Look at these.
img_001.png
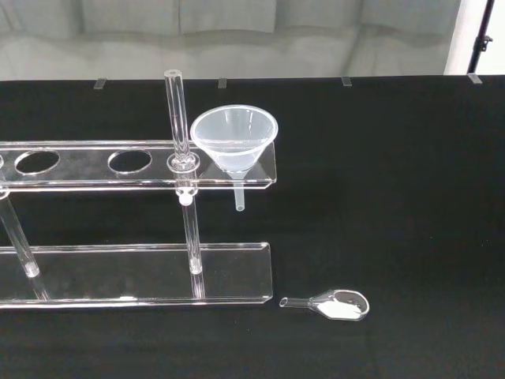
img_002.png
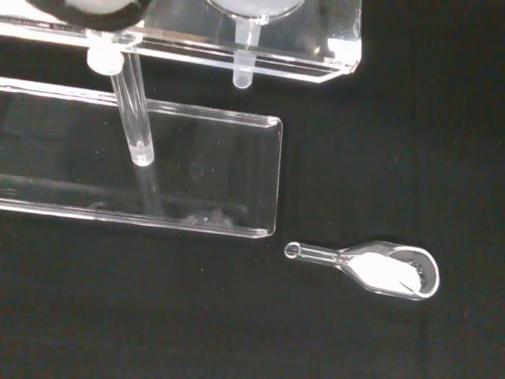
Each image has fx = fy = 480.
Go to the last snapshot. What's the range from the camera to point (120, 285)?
313 millimeters from the camera.
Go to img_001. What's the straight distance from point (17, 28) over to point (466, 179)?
Approximately 1055 millimeters.
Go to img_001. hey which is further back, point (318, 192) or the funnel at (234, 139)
Point (318, 192) is further.
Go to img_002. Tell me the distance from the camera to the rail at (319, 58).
I'd estimate 173 millimeters.
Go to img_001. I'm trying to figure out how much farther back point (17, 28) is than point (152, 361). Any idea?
About 630 millimeters further away.
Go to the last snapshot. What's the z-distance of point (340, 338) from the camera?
The depth is 320 millimeters.
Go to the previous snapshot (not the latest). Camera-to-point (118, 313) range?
The camera is 584 millimeters from point (118, 313).
